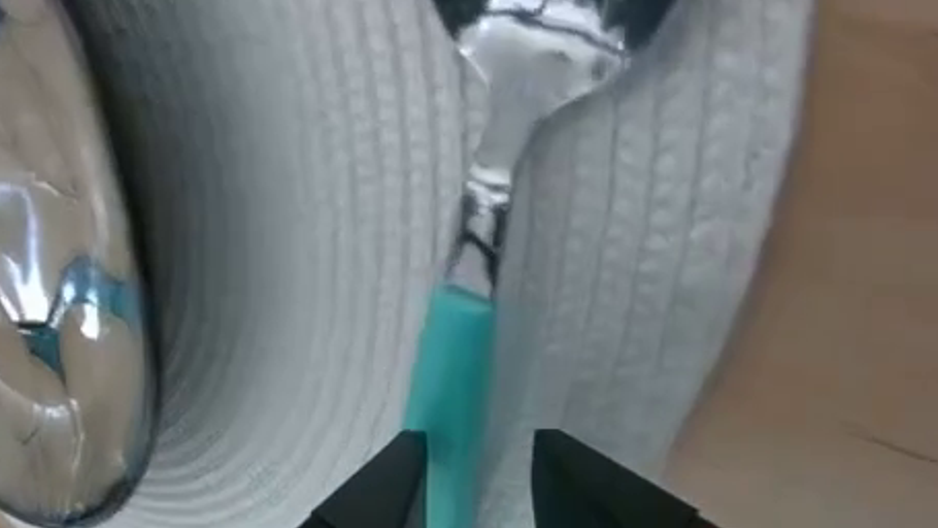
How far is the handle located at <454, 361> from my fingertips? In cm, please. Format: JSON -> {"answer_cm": 1.6}
